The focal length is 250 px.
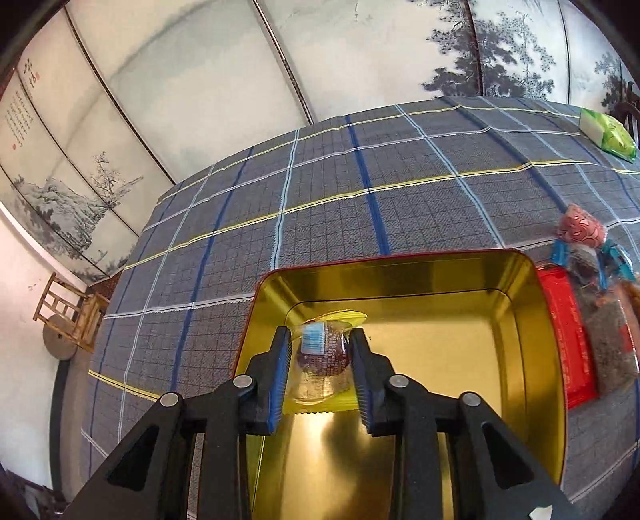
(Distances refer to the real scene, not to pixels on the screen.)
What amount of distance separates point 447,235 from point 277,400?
0.615ft

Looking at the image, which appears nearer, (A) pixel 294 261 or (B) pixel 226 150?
(A) pixel 294 261

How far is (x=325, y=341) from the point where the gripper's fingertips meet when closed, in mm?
19

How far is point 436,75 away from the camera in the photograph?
0.423m

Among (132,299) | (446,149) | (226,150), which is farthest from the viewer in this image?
(226,150)

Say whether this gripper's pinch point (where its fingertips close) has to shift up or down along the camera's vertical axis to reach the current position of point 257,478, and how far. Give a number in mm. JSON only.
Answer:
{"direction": "down", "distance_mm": 109}

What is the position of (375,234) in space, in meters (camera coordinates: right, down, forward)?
(0.052, -0.034, 0.218)

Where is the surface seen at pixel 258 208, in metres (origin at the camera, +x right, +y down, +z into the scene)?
(-0.079, -0.084, 0.309)

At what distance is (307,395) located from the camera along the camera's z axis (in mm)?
107

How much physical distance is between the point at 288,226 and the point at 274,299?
4.66 inches

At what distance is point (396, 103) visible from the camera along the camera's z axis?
1.675 ft

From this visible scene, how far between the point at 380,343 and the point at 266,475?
12.6 cm

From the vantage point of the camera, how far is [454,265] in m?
0.132

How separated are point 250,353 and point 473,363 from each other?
5.57 inches

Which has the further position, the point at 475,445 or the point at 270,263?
the point at 270,263

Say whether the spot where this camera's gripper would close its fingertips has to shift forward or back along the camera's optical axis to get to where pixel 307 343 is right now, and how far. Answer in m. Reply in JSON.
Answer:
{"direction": "back", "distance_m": 0.018}

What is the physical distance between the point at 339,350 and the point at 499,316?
0.119 meters

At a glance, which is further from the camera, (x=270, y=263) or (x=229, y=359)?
(x=270, y=263)

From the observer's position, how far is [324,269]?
0.152 meters

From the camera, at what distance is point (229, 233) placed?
11.77 inches

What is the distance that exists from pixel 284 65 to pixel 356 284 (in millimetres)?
587

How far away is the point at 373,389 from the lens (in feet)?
0.243

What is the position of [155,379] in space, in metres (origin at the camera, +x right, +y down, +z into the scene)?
(-0.175, 0.114, 0.203)

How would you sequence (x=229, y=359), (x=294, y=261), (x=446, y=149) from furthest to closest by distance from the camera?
(x=446, y=149)
(x=294, y=261)
(x=229, y=359)

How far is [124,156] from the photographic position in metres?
0.588

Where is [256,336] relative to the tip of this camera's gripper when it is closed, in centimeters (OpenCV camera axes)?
(-3.9, 0.5, 1.6)

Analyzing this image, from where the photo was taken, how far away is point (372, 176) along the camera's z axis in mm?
270
